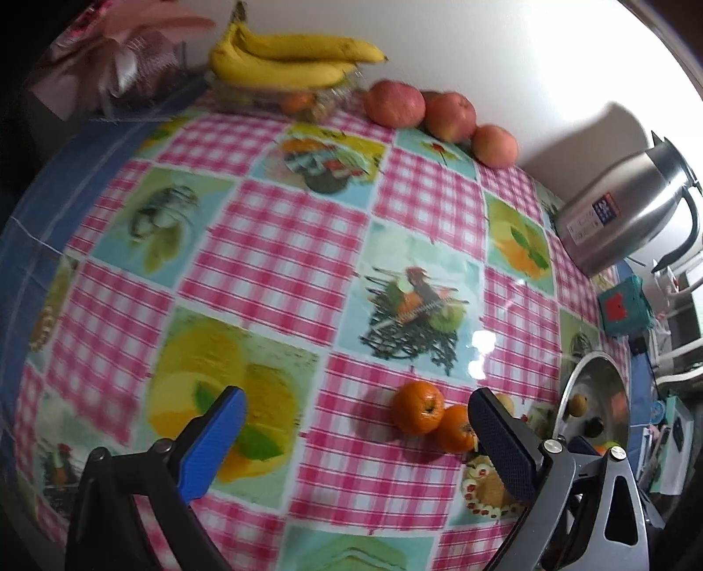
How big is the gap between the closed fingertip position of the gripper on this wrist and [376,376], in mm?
60

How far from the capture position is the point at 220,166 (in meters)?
0.214

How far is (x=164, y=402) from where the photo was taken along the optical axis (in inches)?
5.64

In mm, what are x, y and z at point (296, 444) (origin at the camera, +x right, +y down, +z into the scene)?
(-39, 89, 159)

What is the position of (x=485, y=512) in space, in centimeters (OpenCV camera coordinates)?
(11.3, 17.7, 16.5)

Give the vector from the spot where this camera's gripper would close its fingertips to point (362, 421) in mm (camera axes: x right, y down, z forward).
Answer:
(4, 42, 44)

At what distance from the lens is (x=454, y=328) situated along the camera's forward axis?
215 mm

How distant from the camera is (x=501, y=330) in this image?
0.227 meters

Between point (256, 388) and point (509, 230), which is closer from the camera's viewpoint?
point (256, 388)

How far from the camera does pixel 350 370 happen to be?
0.606ft

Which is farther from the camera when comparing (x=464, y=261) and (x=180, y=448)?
(x=464, y=261)

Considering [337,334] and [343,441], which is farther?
[337,334]

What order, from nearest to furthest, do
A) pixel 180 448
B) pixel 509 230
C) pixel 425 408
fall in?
1. pixel 180 448
2. pixel 425 408
3. pixel 509 230

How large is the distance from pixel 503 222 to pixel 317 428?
0.976 ft

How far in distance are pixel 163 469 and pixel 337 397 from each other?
0.132 metres

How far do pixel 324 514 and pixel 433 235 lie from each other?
0.822 feet

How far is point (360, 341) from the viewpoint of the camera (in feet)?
0.634

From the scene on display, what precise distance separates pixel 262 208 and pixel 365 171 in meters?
0.112

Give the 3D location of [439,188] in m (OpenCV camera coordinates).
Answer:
(0.092, -0.134, 0.268)

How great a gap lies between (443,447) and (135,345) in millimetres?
234

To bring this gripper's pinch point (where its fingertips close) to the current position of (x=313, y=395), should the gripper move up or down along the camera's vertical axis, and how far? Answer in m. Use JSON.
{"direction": "down", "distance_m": 0.023}

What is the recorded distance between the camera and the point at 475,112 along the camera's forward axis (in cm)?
28.0

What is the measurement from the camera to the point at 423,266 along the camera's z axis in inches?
8.97

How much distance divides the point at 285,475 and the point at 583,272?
46.2 centimetres

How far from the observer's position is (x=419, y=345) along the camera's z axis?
0.666 ft

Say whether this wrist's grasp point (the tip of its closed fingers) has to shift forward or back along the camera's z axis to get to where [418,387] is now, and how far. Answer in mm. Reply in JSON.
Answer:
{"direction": "forward", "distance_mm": 34}

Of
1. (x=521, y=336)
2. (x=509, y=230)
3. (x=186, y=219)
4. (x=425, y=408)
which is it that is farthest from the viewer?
(x=509, y=230)
